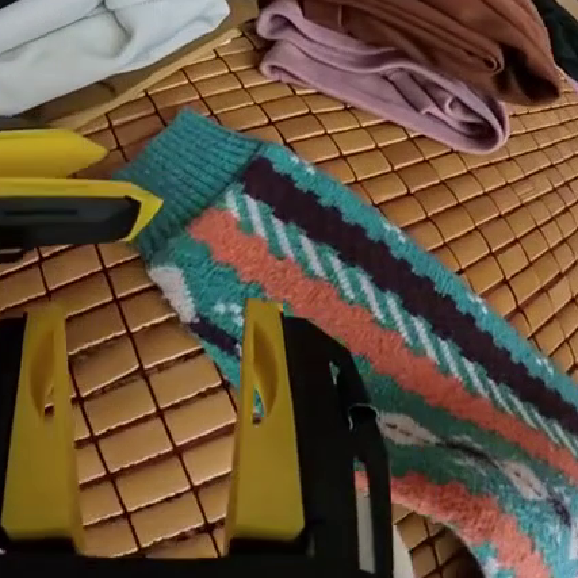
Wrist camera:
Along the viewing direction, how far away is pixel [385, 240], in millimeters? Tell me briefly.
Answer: Seen from the camera, pixel [385, 240] lies at a depth of 273 millimeters.
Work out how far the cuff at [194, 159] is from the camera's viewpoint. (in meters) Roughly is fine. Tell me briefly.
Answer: Relative to the camera, the cuff at [194, 159] sits at a depth of 0.26 meters.
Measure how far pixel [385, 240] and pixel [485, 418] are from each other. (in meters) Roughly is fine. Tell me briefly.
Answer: Taking depth into account, pixel [385, 240] and pixel [485, 418] are 0.14 meters apart.
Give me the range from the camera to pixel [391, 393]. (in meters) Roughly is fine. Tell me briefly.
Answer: Pixel [391, 393] has a depth from the camera of 0.24 meters.
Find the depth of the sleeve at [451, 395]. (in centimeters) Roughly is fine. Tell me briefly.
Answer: The sleeve at [451, 395] lies at roughly 25 centimeters from the camera.
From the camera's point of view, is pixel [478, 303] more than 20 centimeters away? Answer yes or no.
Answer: Yes.
